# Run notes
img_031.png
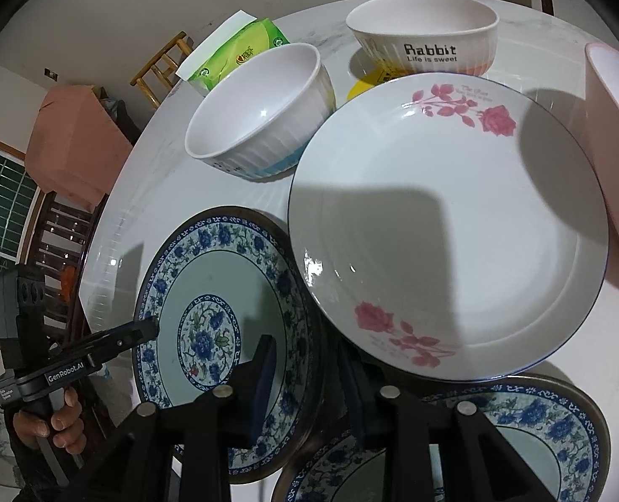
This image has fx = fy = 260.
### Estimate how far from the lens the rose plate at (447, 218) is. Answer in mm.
125

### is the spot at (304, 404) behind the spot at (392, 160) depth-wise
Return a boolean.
False

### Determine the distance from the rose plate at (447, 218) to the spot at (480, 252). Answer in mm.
26

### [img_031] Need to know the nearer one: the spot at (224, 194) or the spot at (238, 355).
spot at (238, 355)

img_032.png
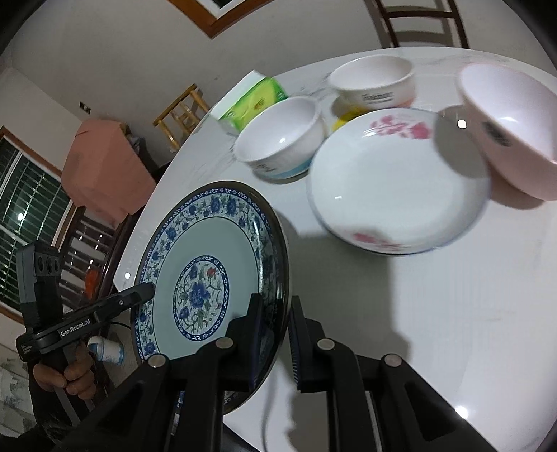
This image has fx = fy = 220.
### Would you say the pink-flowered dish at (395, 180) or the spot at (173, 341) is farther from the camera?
pink-flowered dish at (395, 180)

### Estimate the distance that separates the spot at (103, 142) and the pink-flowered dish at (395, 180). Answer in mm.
2283

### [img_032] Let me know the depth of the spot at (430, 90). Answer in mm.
217

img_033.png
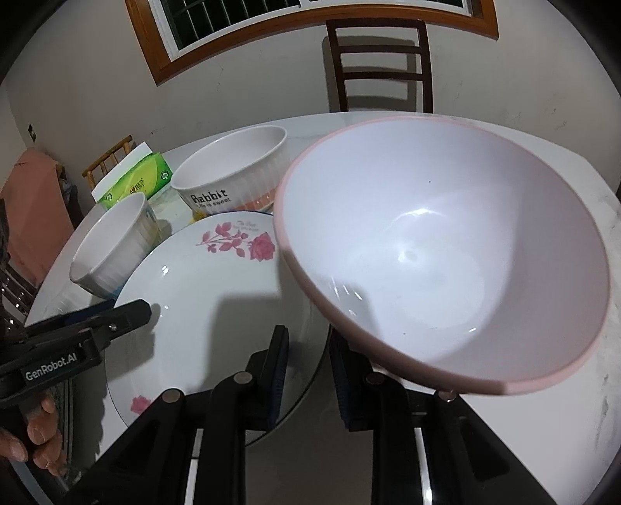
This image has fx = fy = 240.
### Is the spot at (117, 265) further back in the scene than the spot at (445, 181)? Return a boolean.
True

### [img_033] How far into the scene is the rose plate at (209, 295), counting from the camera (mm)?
165

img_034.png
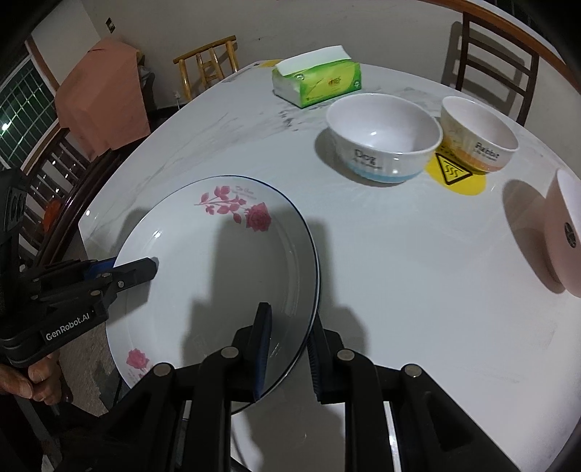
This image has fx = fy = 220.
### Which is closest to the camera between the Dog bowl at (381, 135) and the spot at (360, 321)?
spot at (360, 321)

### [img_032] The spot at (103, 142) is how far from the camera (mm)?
1464

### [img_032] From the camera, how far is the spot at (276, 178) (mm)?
252

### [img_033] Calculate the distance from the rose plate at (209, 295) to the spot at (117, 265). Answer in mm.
87

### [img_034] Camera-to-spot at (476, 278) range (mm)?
145

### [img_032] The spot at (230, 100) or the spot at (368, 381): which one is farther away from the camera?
spot at (230, 100)

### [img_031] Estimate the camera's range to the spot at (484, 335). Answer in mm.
93

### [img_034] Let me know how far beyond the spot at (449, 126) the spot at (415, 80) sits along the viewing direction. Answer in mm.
148

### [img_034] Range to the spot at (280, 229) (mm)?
141

